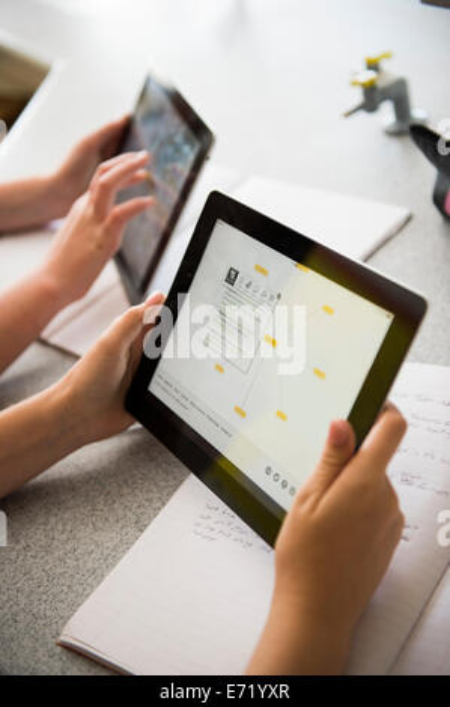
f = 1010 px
need width of the tablet computer at (x=268, y=355)
(1) 185 mm (2) 97 mm (3) 353 mm (4) 673 mm
1
How far off is the tablet computer at (x=268, y=355) from whoever took this picture?
(1) 1518 mm (2) 694 mm
2
